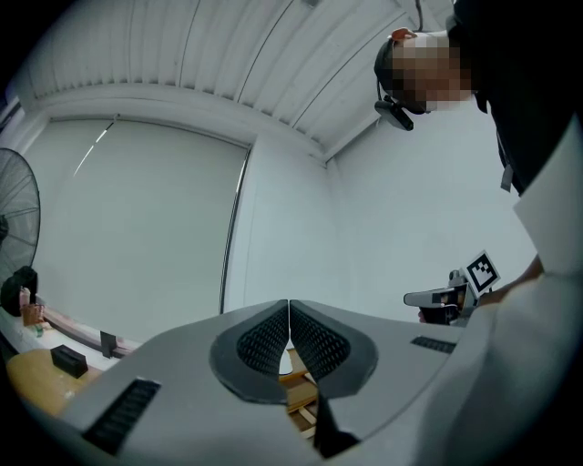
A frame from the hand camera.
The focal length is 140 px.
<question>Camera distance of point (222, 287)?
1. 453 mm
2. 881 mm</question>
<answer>2</answer>
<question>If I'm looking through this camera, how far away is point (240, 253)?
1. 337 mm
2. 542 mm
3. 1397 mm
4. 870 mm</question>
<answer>4</answer>
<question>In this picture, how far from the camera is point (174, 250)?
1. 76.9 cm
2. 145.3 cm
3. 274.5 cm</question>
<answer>1</answer>
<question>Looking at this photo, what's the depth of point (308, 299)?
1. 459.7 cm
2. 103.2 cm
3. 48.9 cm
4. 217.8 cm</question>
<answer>2</answer>
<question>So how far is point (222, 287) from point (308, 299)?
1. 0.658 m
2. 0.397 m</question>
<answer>1</answer>
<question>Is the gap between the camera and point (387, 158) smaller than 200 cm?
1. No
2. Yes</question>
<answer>2</answer>
